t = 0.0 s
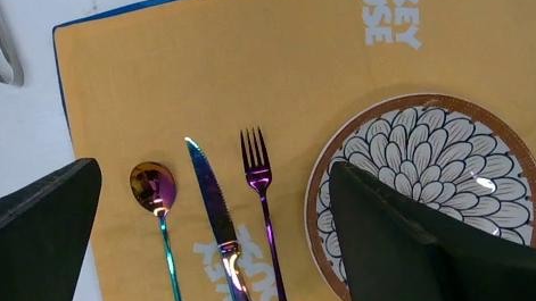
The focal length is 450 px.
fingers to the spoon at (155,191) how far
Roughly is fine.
Around 251 millimeters, I'd say.

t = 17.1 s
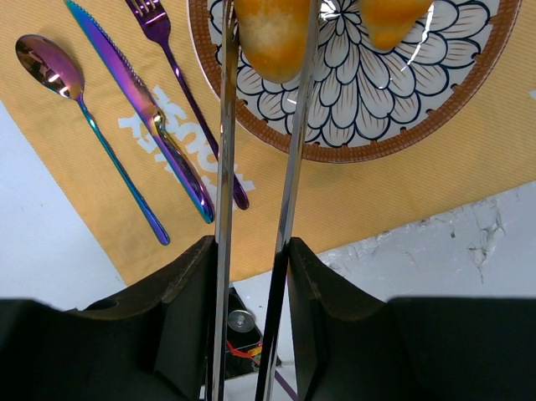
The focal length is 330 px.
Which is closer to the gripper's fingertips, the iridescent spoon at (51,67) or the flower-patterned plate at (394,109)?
That would be the flower-patterned plate.

